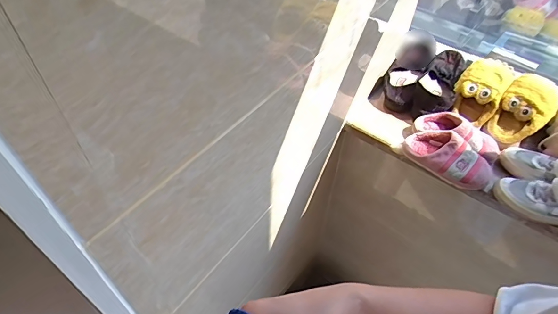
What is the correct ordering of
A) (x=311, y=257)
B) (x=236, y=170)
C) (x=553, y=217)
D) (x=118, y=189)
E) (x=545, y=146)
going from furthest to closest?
(x=311, y=257) → (x=545, y=146) → (x=553, y=217) → (x=236, y=170) → (x=118, y=189)

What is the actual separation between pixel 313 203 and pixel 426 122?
43.4cm

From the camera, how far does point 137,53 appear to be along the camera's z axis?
0.306 metres

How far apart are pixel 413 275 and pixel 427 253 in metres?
0.153

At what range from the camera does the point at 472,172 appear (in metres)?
0.715

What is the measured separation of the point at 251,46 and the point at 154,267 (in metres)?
0.311

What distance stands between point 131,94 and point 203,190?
0.632 feet

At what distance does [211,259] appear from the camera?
614 mm

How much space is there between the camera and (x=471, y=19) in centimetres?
104.6

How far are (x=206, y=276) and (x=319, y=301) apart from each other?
36.3cm

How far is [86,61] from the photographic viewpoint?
0.271 metres

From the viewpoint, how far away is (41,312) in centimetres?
43.3

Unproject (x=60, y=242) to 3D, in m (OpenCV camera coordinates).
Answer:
(-0.194, 0.076, 0.325)

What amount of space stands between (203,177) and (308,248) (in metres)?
0.845

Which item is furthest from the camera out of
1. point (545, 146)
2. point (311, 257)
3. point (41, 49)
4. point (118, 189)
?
point (311, 257)

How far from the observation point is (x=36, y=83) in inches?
9.71

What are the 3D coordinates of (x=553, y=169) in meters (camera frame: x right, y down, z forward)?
(0.531, 0.025, 0.710)

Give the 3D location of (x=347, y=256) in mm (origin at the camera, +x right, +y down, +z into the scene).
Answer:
(233, 339, 1255)

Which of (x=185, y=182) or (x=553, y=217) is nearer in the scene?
(x=185, y=182)

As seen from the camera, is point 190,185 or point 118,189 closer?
point 118,189

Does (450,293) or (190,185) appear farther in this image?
(190,185)

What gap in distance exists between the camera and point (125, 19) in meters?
0.283

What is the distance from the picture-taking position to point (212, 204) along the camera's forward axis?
0.532 m
